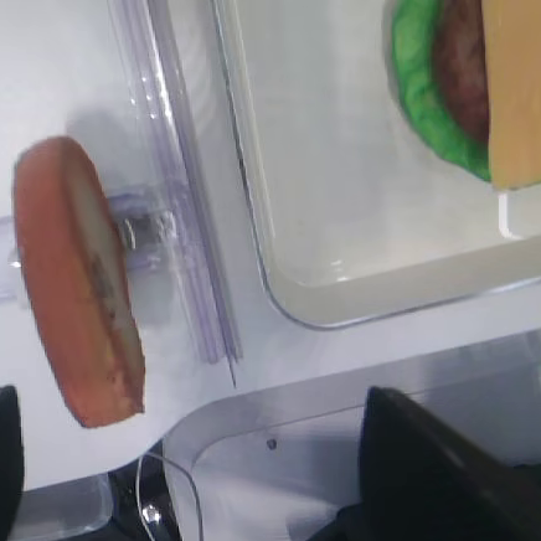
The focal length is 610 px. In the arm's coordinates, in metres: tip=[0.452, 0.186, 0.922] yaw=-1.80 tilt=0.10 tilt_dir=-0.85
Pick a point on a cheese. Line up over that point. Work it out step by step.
Cheese: at (535, 37)
Where the gripper would land: (166, 240)
Error right in the picture ≈ 0.114 m
Error up in the picture ≈ 0.076 m
Picture right, in the arm's axes = (cos(yaw), sin(yaw)) = (cos(-1.80), sin(-1.80)) = (-0.227, -0.974)
Picture up, in the arm's axes = (-sin(yaw), cos(yaw)) = (0.974, -0.227)
Move = error right × picture right + error up × picture up = 0.114 × (-0.227, -0.974) + 0.076 × (0.974, -0.227) = (0.048, -0.128) m
Goal = tip + move = (0.452, 0.186) + (0.048, -0.128) = (0.500, 0.058) m
Distance to move = √(0.048² + (-0.128)²) = 0.137 m
Lined up already (within 0.02 m)? 0.137 ≥ 0.02, so no
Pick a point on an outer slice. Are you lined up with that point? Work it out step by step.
Outer slice: at (68, 238)
Where the gripper would land: (166, 240)
Error right in the picture ≈ -0.029 m
Error up in the picture ≈ 0.023 m
Picture right, in the arm's axes = (cos(yaw), sin(yaw)) = (cos(-1.80), sin(-1.80)) = (-0.227, -0.974)
Picture up, in the arm's axes = (-sin(yaw), cos(yaw)) = (0.974, -0.227)
Move = error right × picture right + error up × picture up = -0.029 × (-0.227, -0.974) + 0.023 × (0.974, -0.227) = (0.029, 0.023) m
Goal = tip + move = (0.452, 0.186) + (0.029, 0.023) = (0.481, 0.209) m
Distance to move = √(0.029² + 0.023²) = 0.037 m
Lined up (within 0.02 m)? 0.037 ≥ 0.02, so no
